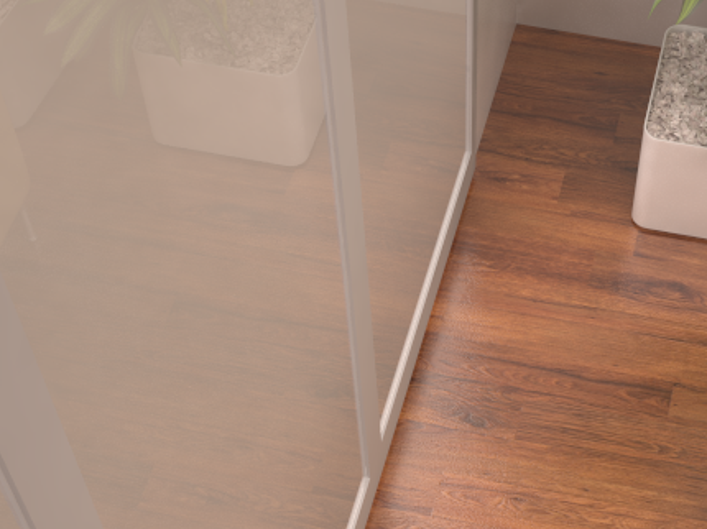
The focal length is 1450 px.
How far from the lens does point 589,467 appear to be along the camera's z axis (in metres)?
3.28

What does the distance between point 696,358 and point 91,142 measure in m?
2.27

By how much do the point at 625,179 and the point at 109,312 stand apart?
98.2 inches

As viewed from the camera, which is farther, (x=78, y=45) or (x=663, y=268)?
(x=663, y=268)

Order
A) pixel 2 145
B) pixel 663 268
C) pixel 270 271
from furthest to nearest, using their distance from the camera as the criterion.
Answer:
pixel 663 268 > pixel 270 271 > pixel 2 145

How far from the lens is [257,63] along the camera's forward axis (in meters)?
1.98

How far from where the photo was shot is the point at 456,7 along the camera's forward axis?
3301 millimetres

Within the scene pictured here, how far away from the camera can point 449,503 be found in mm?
3231

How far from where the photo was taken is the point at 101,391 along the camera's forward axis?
1.60 metres

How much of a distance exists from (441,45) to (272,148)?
3.89 ft

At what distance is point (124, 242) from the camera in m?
1.61

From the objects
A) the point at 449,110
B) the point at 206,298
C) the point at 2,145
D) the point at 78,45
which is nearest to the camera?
the point at 2,145

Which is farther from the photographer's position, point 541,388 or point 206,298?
point 541,388

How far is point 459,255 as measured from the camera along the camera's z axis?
12.2 ft

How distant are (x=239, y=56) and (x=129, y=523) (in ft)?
1.95

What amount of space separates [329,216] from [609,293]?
4.39 feet

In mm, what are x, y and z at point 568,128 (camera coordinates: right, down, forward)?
(581, -363, 4012)

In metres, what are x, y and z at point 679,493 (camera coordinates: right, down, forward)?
(0.74, 0.51, 3.21)

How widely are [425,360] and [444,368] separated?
5 centimetres

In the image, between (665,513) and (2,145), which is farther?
(665,513)

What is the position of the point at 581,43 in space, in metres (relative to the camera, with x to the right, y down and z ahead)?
(0.65, -0.62, 4.23)

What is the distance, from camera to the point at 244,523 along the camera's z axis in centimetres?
223

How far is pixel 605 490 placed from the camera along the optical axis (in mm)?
3230
